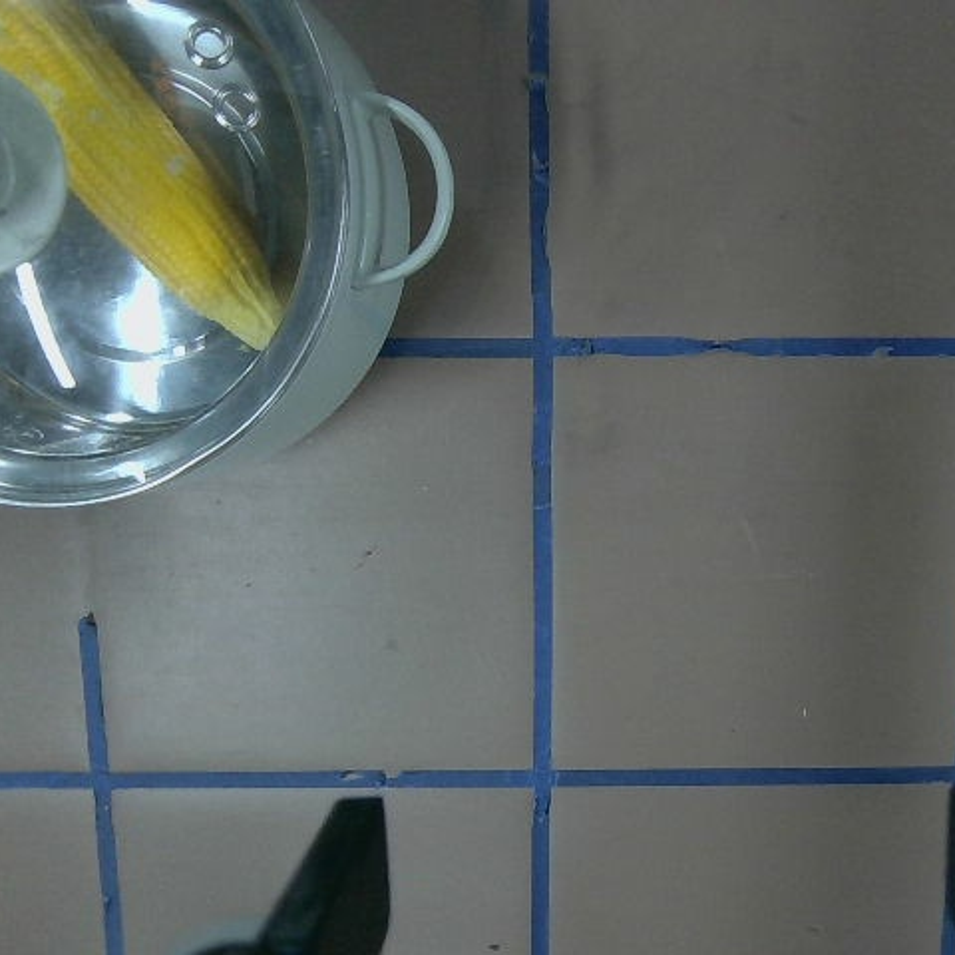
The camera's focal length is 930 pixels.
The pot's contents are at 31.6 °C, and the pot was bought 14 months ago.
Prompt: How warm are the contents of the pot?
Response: The contents of the pot are at 31.6 °C.

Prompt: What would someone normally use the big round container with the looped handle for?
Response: It is a pot, normally used for cooking food.

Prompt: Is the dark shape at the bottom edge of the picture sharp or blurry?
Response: Blurry

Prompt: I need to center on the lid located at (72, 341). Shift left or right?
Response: left

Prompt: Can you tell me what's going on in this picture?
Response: Seen from above, a pale pot with a clear lid and a yellow corn cob inside sits on a grey-brown surface marked with a grid of blue lines, with a dark blurry shape at the bottom edge.

